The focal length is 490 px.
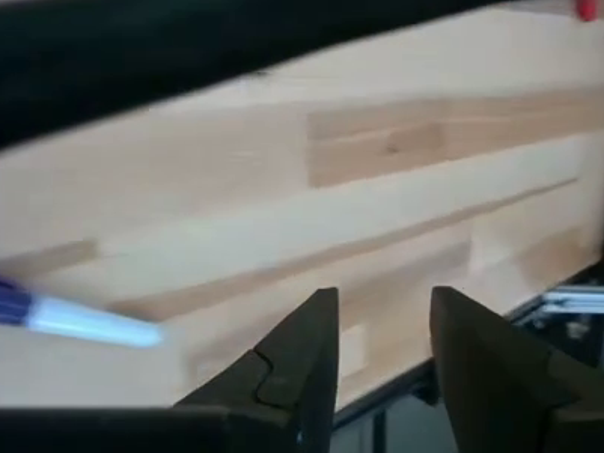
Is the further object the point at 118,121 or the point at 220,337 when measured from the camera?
the point at 220,337

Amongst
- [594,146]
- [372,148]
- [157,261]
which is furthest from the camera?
[594,146]

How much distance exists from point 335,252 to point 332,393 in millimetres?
177

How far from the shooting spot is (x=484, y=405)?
0.249 feet

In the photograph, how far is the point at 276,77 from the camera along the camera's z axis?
220mm

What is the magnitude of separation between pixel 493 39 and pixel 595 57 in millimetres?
146

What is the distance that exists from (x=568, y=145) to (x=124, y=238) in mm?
354

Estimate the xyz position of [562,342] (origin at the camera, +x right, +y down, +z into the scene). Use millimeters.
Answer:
(302, 134, 538)

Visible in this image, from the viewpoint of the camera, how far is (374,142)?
26.2 cm

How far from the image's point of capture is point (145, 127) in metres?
0.19

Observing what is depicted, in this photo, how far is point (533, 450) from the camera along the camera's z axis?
0.06 m

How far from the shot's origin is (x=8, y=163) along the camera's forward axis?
0.17 m

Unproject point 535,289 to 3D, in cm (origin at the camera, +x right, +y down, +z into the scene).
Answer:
(20.7, 5.6, 41.4)

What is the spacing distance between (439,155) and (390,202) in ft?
0.15

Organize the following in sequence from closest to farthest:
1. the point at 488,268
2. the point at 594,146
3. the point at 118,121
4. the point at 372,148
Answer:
the point at 118,121, the point at 372,148, the point at 488,268, the point at 594,146

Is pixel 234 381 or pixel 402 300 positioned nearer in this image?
pixel 234 381

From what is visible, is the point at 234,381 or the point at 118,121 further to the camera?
the point at 118,121

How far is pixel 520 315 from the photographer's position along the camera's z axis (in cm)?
41.2

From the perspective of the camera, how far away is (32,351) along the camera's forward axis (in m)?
0.19

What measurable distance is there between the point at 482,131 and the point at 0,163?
266 mm

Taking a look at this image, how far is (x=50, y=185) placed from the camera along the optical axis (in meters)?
0.18

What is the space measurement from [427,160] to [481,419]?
229 mm

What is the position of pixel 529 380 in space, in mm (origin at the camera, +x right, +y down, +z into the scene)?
(31, 21, 63)
